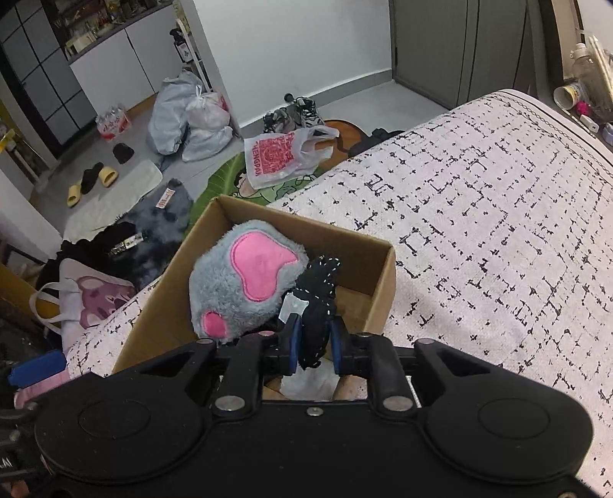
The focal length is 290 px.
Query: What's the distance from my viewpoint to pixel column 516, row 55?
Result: Approximately 26.8 inches.
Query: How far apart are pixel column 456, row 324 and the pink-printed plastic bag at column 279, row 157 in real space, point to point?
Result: Approximately 36.5 inches.
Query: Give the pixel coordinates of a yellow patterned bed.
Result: No yellow patterned bed in view.
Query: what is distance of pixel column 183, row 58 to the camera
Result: Approximately 41.5 inches.
